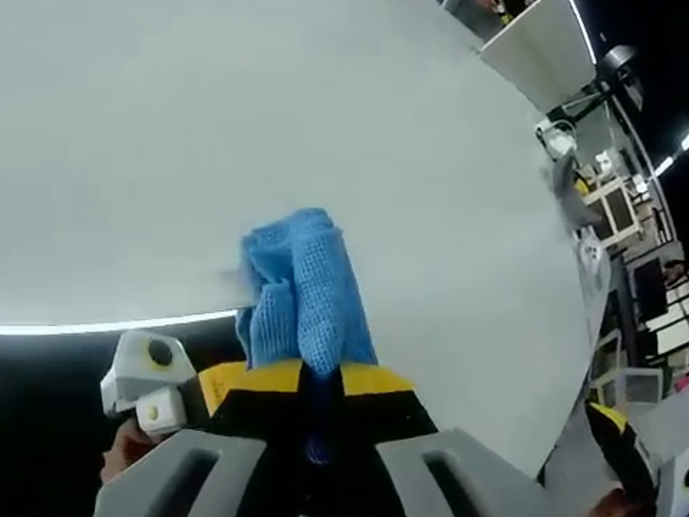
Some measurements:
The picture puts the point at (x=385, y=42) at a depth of 0.34 m.
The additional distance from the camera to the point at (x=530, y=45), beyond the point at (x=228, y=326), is 0.51 m.
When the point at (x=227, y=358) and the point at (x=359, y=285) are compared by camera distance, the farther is the point at (x=359, y=285).
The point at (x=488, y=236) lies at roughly 0.29 m from the camera.
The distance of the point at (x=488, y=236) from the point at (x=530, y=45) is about 0.85 m.
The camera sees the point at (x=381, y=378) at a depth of 0.10 m.
